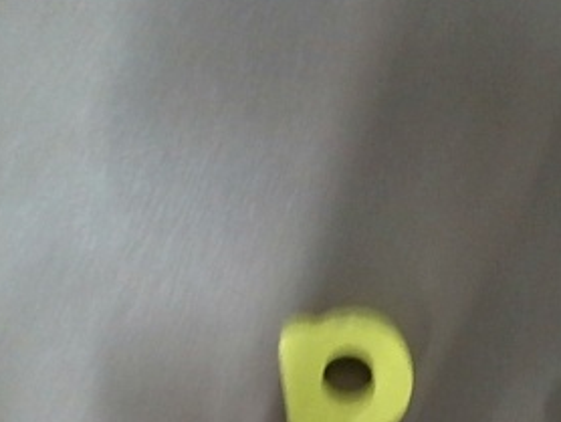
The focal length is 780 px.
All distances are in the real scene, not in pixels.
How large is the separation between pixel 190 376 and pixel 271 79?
6.0 cm

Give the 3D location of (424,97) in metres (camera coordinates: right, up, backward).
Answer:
(0.027, 0.021, -0.147)

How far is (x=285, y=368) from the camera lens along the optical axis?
14.8 centimetres

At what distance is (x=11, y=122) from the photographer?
0.497 ft

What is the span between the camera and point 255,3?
5.77 inches

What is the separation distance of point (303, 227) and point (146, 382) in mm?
44

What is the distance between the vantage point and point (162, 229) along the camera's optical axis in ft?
0.500

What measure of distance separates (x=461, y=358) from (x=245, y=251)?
4.8 centimetres

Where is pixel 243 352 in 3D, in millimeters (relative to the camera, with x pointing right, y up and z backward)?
(-7, -28, -155)

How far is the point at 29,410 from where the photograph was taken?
0.519 feet

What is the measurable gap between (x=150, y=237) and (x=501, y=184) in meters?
0.068

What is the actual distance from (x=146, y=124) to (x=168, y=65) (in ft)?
0.037

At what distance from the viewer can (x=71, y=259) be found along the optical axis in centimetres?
15.4

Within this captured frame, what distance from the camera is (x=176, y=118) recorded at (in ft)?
0.491

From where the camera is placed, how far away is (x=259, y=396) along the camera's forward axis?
156 mm

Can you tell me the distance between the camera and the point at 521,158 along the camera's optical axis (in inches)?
5.80

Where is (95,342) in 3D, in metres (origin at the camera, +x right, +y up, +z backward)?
(-0.036, -0.026, -0.156)

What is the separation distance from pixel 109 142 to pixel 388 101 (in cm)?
5.2
